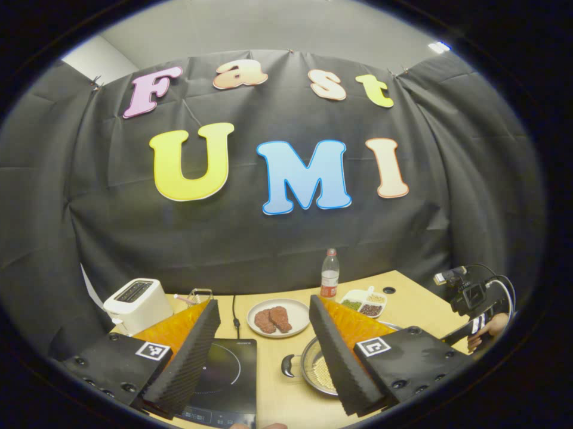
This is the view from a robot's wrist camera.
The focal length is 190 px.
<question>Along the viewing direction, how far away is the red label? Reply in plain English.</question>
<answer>I'd say 60.5 cm.</answer>
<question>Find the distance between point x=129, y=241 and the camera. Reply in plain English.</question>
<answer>60.4 cm, roughly.</answer>
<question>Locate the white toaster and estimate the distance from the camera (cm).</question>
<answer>x=136, y=304, 35.8 cm</answer>
